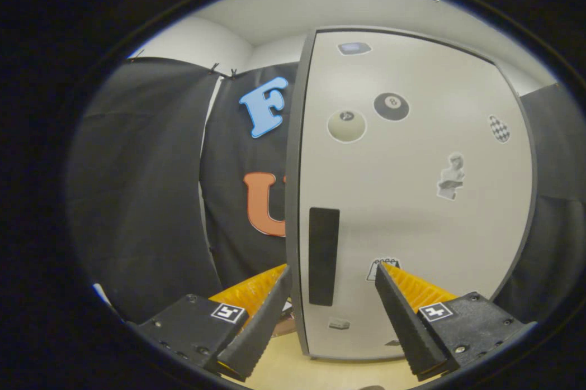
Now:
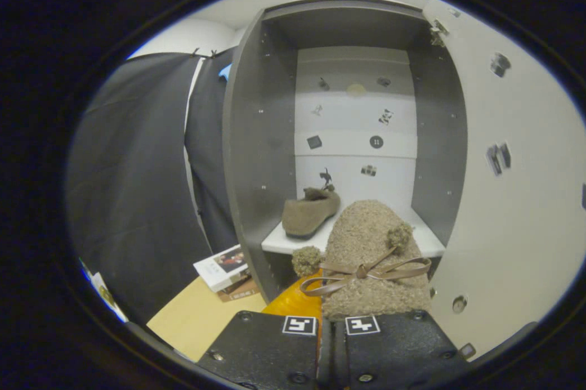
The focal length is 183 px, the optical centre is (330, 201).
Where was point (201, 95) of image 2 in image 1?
[218, 123]
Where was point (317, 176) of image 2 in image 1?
hidden
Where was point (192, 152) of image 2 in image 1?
[206, 188]
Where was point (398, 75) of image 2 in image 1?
hidden
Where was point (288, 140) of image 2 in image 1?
hidden
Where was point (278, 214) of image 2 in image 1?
hidden
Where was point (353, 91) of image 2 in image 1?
hidden
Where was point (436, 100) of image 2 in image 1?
hidden
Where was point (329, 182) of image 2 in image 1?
hidden
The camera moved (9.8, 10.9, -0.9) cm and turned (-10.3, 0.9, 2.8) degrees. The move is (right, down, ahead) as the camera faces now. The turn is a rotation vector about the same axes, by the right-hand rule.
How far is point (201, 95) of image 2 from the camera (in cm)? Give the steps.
In image 1: (218, 123)
Lens distortion: too large to triangulate
Estimated depth ≈ 64.2 cm
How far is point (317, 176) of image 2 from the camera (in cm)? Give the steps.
In image 1: hidden, so can't triangulate
Estimated depth ≈ 53.1 cm
